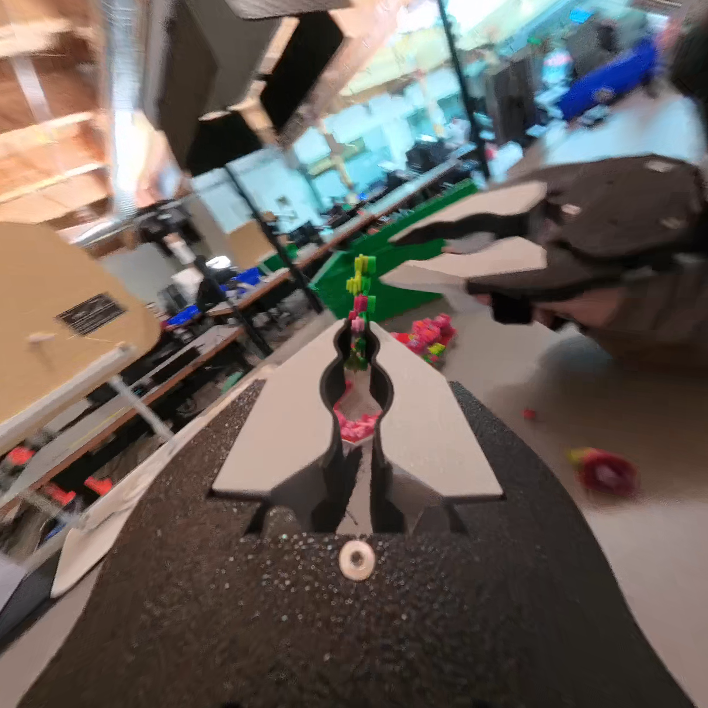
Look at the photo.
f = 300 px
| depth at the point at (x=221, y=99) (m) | 0.511 |
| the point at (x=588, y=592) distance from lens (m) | 0.050 |
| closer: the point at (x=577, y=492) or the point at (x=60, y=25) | point at (x=577, y=492) |
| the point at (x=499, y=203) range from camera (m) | 0.193 |
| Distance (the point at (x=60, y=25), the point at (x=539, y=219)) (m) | 4.105 |
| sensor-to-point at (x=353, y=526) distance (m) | 0.209 |
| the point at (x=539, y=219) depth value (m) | 0.192 |
